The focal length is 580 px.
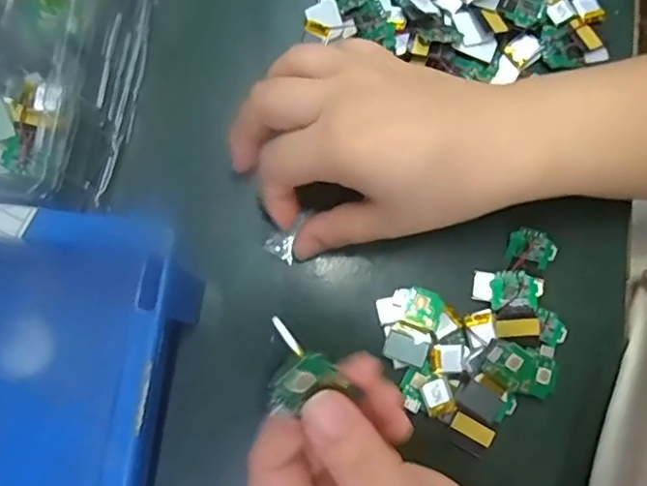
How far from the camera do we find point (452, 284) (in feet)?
0.989

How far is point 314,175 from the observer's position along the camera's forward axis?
26.1 cm

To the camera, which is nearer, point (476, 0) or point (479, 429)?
point (479, 429)

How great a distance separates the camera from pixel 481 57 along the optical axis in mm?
316

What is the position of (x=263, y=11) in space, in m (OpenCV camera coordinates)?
(-0.040, -0.153, 0.382)

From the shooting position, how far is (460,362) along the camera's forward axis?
29.1 centimetres

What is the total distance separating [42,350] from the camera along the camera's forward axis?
27.3 cm

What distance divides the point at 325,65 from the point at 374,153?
0.054m

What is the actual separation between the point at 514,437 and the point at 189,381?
0.575 ft

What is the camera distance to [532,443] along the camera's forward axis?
296mm

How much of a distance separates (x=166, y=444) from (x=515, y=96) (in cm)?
24.4

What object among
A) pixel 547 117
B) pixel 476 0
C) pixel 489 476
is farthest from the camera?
pixel 476 0

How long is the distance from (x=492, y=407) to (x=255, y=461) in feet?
0.423

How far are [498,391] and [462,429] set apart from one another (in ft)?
0.084

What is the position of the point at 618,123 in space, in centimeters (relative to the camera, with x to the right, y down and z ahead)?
(13.3, -5.4, 25.9)

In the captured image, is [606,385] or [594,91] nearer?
[594,91]

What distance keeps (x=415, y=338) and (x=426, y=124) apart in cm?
10.7

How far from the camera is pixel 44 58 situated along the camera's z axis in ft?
0.895

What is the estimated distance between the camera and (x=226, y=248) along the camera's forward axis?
349 mm

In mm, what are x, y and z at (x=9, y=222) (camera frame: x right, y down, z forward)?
(-130, -9, 238)

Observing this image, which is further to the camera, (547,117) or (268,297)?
(268,297)

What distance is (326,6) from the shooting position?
1.056 ft

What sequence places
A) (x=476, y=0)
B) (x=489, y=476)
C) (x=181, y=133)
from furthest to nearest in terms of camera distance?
(x=181, y=133)
(x=476, y=0)
(x=489, y=476)
